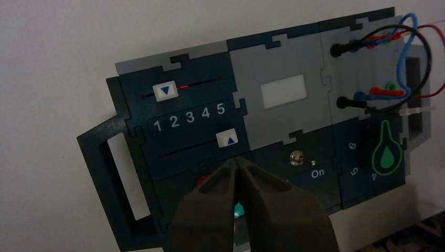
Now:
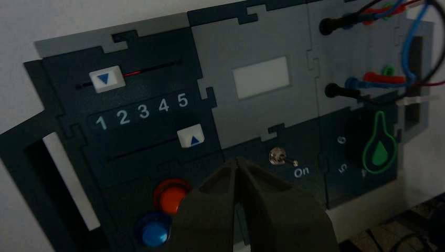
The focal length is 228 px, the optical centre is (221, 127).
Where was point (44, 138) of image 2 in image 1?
[110, 139]
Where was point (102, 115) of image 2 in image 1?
[158, 119]
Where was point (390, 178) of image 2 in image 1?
[399, 183]
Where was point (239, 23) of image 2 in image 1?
[266, 48]
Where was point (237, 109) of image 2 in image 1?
[263, 117]
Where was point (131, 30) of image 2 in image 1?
[184, 54]
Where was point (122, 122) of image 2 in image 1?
[173, 125]
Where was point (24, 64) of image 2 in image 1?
[107, 79]
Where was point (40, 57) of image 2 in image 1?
[118, 74]
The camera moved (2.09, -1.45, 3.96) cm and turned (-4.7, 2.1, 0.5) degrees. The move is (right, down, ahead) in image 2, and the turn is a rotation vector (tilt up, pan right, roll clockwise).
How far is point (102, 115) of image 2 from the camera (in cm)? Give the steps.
Match in image 1: (158, 119)
Lens distortion: small
Without the rotation = (158, 119) rotated by (4.7, -2.1, -0.5) degrees = (148, 101)
Shift in x = 148 − 102 = 46 px
Pixels from centre = 148 − 221 = -73 px
Depth = (focal length × move right − pixels from centre × move ahead) / shift = (228 × 2.09 − (-73) × 3.96) / 46 = (476.52 − (-289.08)) / 46 = 765.6 / 46 = 16.6 cm
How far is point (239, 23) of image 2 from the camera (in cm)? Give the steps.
Match in image 1: (266, 48)
Lens distortion: small
Without the rotation = (266, 48) rotated by (4.7, -2.1, -0.5) degrees = (258, 27)
Shift in x = 258 − 239 = 19 px
Pixels from centre = 258 − 221 = 37 px
Depth = (focal length × move right − pixels from centre × move ahead) / shift = (228 × 2.09 − 37 × 3.96) / 19 = (476.52 − 146.52) / 19 = 330 / 19 = 17.4 cm
